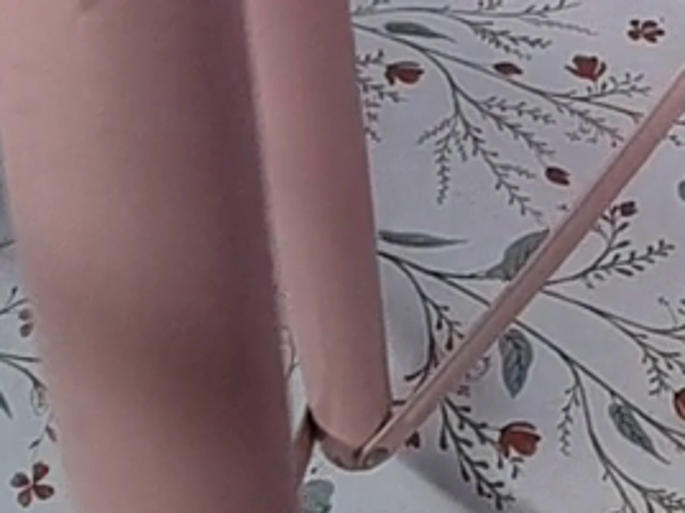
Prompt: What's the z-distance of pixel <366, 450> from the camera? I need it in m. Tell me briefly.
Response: 0.196m or so.

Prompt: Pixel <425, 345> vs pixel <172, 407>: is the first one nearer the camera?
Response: No

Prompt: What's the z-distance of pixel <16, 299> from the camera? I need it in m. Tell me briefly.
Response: Depth: 0.288m.

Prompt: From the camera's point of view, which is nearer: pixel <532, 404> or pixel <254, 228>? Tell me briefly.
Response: Pixel <254, 228> is closer to the camera.

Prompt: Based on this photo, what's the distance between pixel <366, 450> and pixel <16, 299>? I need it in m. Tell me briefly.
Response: Somewhere around 0.153m.

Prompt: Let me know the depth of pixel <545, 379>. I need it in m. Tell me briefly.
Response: About 0.250m from the camera.

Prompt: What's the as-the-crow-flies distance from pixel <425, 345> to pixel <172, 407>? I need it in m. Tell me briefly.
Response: Roughly 0.219m in a straight line.

